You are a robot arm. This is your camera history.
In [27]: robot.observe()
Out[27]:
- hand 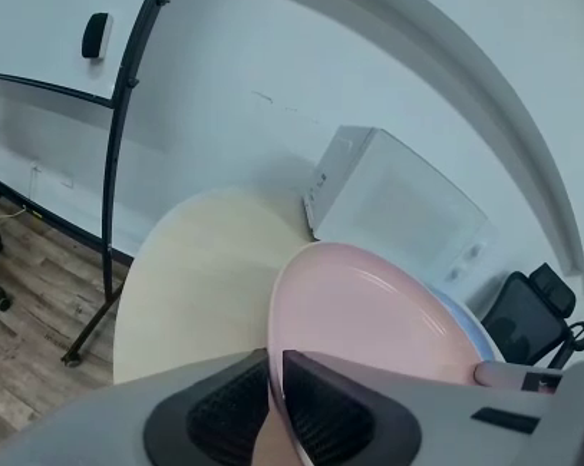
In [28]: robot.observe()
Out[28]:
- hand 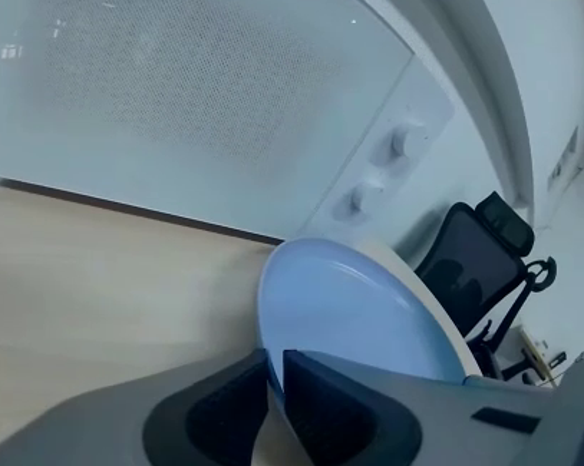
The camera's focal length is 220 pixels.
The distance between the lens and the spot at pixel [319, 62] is fifteen centimetres.
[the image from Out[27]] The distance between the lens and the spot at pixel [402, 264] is forty-eight centimetres.
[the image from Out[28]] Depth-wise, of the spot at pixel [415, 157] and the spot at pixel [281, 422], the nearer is the spot at pixel [281, 422].
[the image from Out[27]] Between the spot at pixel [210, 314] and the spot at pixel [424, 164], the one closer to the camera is the spot at pixel [210, 314].
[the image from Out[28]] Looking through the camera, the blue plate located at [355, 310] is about twenty centimetres away.
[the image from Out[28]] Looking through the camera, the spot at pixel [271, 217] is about twenty-three centimetres away.
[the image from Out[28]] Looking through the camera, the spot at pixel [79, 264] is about twelve centimetres away.
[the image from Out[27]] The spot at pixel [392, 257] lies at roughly forty-seven centimetres from the camera.
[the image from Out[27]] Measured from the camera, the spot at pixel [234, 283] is twenty-five centimetres away.
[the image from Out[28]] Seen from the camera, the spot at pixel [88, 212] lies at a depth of fifteen centimetres.
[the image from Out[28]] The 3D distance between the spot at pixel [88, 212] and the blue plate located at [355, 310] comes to twenty-seven centimetres.
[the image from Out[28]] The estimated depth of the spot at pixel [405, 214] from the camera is ninety-six centimetres.
